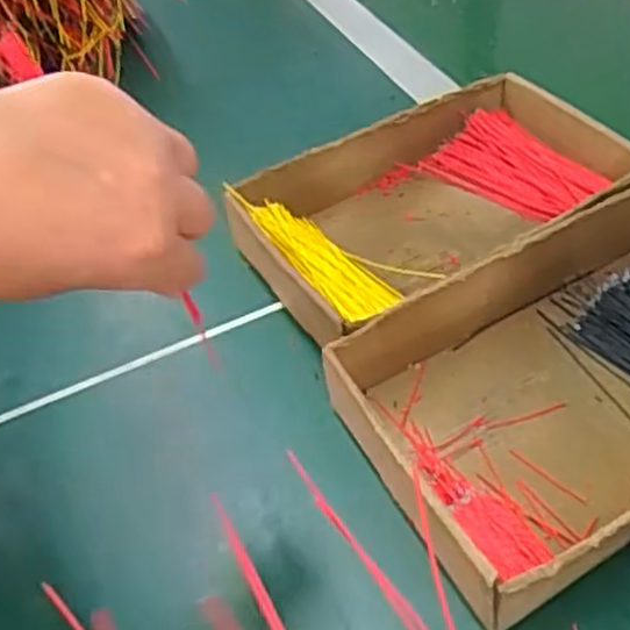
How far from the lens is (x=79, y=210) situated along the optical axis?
27.6 cm

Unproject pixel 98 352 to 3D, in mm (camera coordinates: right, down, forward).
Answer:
(-122, 19, 510)

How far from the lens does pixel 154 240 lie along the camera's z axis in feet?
0.937

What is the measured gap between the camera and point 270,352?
0.478 m

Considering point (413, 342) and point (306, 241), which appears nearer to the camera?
point (413, 342)

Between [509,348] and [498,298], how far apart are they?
0.028 m

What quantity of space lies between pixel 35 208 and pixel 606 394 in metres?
0.291

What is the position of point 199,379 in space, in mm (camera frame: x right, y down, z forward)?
(-61, 33, 481)

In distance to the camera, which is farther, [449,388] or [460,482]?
[449,388]

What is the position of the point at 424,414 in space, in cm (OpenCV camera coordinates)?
(5.7, 5.0, 43.6)

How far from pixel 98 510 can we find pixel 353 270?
183 mm

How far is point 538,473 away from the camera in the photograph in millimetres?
402

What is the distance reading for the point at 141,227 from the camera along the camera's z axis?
284 mm

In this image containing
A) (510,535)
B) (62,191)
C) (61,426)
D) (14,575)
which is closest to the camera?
(62,191)

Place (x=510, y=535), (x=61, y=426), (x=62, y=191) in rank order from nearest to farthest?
(x=62, y=191)
(x=510, y=535)
(x=61, y=426)

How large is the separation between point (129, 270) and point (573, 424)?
241 millimetres

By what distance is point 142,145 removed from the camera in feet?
0.960

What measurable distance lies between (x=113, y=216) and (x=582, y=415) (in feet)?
0.847

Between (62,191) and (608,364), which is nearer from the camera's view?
(62,191)

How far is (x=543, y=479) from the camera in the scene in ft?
1.308

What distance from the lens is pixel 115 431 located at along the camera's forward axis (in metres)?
0.469

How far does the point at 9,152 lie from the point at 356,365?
0.209 m

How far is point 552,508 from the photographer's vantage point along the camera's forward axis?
1.268 feet
